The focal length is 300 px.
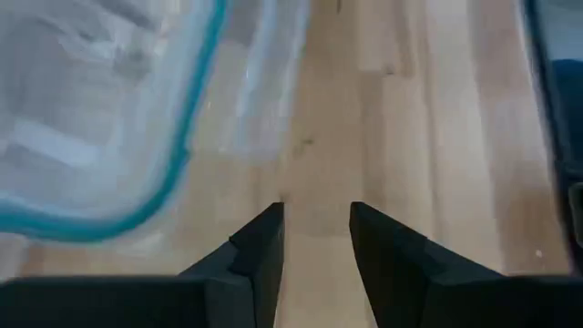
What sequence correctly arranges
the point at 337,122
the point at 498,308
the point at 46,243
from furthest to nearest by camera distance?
the point at 337,122
the point at 46,243
the point at 498,308

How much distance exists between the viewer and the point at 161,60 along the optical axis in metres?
0.16

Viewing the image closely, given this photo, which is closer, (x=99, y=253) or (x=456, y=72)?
(x=99, y=253)

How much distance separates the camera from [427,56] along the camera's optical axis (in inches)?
8.22

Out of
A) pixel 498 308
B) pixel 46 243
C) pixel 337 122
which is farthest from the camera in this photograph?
pixel 337 122

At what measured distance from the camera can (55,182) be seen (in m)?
0.14

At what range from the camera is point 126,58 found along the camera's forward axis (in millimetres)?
160

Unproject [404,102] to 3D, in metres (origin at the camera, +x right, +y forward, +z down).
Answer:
(0.072, 0.193, -0.042)

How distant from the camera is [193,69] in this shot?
0.17 m

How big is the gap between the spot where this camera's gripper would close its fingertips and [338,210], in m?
0.06

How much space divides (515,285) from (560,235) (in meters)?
0.21

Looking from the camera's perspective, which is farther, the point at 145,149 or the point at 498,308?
the point at 145,149

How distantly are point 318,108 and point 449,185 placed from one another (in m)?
0.10

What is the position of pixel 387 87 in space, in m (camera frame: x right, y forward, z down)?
(0.062, 0.194, -0.052)

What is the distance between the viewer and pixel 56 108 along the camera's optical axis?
14.6cm

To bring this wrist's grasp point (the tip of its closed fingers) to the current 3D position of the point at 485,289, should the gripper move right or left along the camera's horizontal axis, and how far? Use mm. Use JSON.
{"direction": "right", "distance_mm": 18}

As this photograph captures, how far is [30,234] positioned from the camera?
0.13 m

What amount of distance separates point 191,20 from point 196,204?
110 millimetres

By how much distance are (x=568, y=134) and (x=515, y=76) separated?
2.16 inches

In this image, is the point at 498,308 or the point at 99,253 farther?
the point at 99,253

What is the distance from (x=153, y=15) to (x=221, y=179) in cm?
10.5

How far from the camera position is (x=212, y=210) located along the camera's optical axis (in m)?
0.15

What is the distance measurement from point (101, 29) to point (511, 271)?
0.28 metres

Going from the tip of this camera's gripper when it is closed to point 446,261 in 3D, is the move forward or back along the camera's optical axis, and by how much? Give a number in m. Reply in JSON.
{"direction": "back", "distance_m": 0.046}

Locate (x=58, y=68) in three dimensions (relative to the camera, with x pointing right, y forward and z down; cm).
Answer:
(-12.2, 15.1, -5.1)

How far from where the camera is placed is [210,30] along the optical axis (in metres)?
0.18

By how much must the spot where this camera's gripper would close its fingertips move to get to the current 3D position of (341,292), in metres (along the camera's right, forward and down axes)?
(0.014, 0.043, 0.047)
